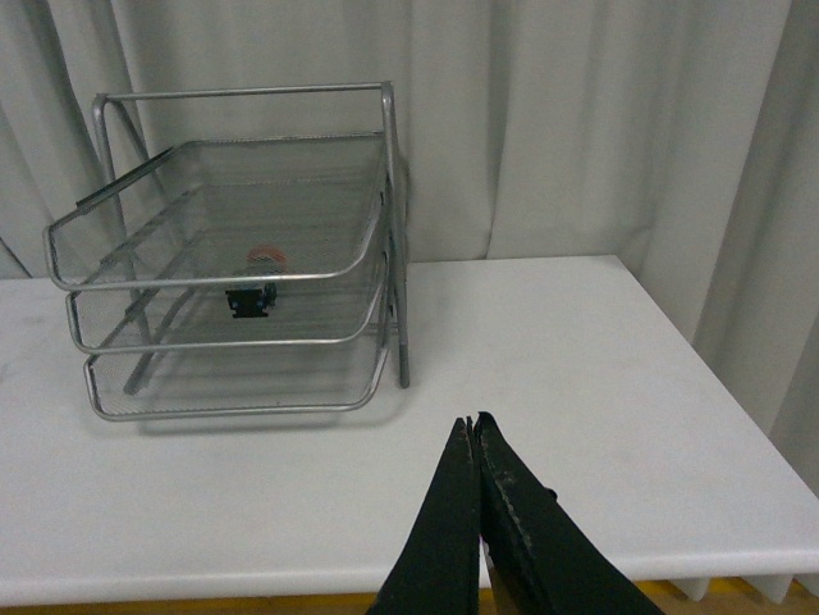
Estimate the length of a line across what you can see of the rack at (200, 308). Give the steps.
True size ≈ 29.1 cm
Edge pixels: (47, 259), (405, 245)
Size in the image = √((405 − 47)² + (259 − 245)²) = 358 px
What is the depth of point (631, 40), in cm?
56.8
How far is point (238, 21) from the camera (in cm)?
54.9
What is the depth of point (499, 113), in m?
0.62
